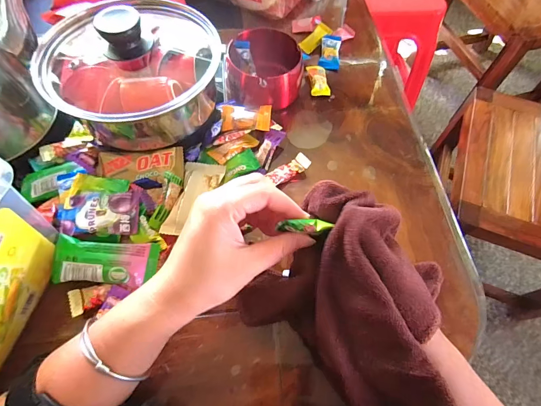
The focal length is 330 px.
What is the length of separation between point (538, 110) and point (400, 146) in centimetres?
79.2

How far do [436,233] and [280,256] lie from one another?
18.7cm

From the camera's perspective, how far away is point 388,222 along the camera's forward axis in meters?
0.241

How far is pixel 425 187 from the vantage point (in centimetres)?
35.1

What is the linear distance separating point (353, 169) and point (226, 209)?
193 mm

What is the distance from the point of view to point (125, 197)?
30.2cm

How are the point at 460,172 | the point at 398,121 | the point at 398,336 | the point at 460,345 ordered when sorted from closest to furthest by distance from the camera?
the point at 398,336, the point at 460,345, the point at 398,121, the point at 460,172

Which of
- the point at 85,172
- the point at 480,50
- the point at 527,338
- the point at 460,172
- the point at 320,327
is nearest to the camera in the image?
the point at 320,327

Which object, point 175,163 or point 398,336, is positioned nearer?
point 398,336

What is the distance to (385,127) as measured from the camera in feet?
1.282

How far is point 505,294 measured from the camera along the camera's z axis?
1013 mm

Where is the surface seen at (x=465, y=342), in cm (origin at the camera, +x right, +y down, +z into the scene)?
(17.0, 12.1, 27.4)

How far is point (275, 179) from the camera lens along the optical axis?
0.341 metres

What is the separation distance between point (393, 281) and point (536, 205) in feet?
2.426

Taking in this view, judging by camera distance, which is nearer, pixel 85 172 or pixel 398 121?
pixel 85 172

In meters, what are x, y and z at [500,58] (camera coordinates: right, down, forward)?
(0.800, -0.503, 1.116)

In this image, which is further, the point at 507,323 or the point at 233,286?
the point at 507,323

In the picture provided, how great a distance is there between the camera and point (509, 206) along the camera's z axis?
711 millimetres

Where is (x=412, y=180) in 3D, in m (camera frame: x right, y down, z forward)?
(0.158, -0.025, 0.355)

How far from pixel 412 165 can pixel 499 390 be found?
36.94 inches

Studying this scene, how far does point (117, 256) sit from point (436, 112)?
1.542 metres

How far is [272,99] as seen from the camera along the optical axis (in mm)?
384

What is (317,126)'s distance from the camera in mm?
389
